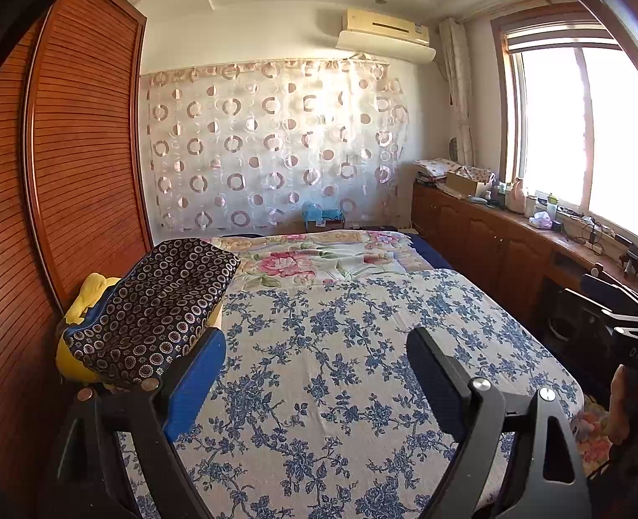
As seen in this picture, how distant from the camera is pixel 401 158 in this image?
2.152 meters

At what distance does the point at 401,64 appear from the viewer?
5.921 feet

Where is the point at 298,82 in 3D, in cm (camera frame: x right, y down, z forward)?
(-16.0, -145.0, 176.5)

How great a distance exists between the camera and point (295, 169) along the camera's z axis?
2063 mm

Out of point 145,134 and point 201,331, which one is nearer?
point 201,331

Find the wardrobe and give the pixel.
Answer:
(71, 171)

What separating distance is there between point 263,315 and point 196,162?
6.277 feet

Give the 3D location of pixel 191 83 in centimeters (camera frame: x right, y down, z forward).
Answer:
(-104.3, -146.0, 158.9)

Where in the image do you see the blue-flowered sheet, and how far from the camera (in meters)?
[346, 359], 0.347 meters

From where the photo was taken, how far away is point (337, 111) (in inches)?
75.43

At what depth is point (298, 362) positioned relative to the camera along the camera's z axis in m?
0.342

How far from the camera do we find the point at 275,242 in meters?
1.471

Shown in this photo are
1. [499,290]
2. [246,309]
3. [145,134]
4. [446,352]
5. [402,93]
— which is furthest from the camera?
[402,93]

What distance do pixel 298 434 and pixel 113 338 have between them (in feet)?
0.850

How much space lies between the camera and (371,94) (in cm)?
188.8

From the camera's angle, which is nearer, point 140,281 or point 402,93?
point 140,281

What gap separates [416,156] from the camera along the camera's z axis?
2.174 meters

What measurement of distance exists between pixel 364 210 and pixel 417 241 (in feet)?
2.600

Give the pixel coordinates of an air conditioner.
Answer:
(385, 32)

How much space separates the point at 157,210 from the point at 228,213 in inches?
26.03
